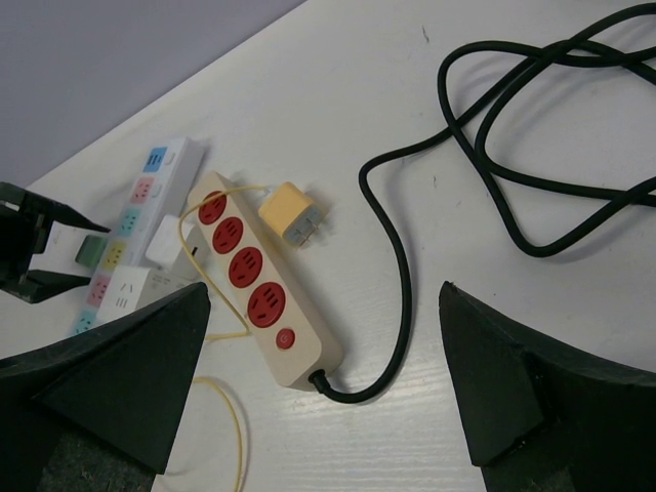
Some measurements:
(1) If I stand where the camera is, which way do I move my hand to go from the yellow plug to the white adapter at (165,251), left or right?
Solution: Left
(2) Cropping in from just one edge, from which edge, top or bottom, would the white power strip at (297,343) survive longer than the white adapter?
Solution: Top
(3) If a hook dragged the white adapter horizontally until it reached the nearer side edge of the picture, would it move left or right?
Solution: Left
